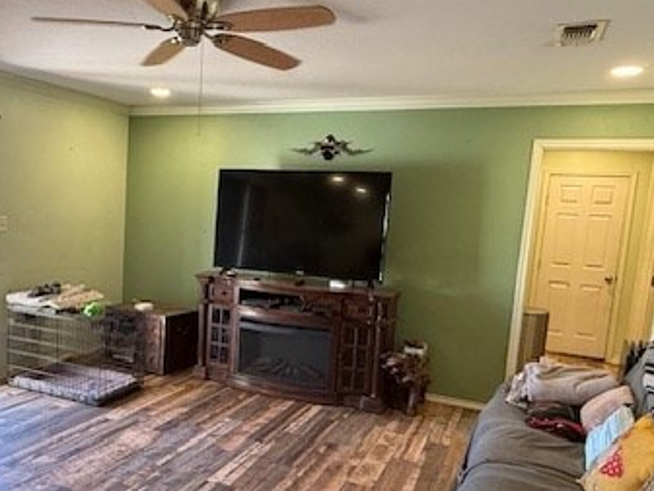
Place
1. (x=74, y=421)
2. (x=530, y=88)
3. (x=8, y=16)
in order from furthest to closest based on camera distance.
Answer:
(x=530, y=88) → (x=74, y=421) → (x=8, y=16)

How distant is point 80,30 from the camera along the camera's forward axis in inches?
119

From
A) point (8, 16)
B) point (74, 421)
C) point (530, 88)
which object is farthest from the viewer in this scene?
point (530, 88)

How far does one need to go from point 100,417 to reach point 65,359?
3.80 ft

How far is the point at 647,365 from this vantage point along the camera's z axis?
2.99 meters

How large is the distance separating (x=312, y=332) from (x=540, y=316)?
1.89 metres

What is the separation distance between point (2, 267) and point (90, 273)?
1044 mm

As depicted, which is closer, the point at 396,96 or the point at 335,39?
the point at 335,39

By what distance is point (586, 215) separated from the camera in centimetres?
652

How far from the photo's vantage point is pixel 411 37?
10.4 feet

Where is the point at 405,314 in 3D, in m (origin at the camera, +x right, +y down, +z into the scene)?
(0.61, 0.57, 4.90)

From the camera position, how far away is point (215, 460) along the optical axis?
330 cm

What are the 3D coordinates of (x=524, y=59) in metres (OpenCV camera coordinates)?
(1.07, -1.03, 3.59)

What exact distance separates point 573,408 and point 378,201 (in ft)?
6.56

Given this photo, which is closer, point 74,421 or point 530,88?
point 74,421

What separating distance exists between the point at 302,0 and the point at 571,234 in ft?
15.7

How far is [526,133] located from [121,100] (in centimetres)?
338

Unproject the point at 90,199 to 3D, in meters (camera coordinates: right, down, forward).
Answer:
(-2.16, -0.42, 5.14)

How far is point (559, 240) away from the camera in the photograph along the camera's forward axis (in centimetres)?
662

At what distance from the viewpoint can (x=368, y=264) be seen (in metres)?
4.54

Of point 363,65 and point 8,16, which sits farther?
point 363,65

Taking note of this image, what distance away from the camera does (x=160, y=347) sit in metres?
4.90

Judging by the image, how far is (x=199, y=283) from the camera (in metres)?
5.01
